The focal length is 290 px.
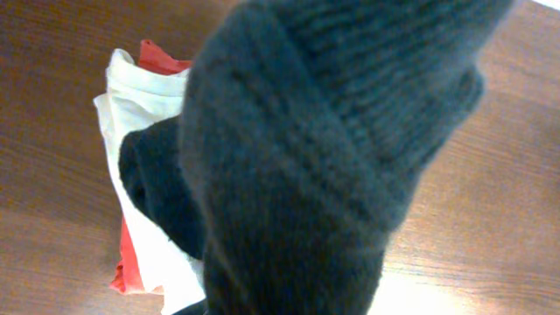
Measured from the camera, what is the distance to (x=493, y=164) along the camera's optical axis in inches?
15.21

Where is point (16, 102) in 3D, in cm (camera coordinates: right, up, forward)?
(-27.7, 5.8, 29.3)

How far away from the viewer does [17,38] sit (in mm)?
298

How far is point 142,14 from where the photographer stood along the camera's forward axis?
1.052 feet

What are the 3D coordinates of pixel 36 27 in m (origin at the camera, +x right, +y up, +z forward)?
(-0.263, 0.140, 0.302)

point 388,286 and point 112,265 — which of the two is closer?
point 112,265

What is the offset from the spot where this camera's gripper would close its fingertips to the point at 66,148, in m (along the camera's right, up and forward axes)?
(-0.227, 0.044, 0.203)

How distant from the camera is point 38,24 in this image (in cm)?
30.2

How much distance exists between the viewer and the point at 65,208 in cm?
29.4

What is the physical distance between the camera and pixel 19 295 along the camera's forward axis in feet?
0.926

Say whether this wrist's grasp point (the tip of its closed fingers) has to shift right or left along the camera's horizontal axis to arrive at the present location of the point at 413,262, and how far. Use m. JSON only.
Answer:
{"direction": "right", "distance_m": 0.167}

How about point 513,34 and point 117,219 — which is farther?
point 513,34

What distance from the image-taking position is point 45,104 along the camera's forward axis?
298 millimetres

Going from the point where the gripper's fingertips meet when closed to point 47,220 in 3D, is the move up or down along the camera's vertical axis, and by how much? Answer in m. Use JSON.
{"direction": "down", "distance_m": 0.031}

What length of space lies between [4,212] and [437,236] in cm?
49.1

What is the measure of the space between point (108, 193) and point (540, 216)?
55.6 cm

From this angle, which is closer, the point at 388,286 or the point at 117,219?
the point at 117,219

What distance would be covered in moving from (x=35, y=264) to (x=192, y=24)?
1.002ft

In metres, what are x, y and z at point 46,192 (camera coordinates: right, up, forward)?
(-0.244, -0.035, 0.292)

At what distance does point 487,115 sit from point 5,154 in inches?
22.88

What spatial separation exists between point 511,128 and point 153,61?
0.475 metres

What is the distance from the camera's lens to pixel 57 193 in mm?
294

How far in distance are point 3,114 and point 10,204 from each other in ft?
0.306

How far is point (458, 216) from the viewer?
0.371m

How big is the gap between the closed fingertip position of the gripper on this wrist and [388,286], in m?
0.312
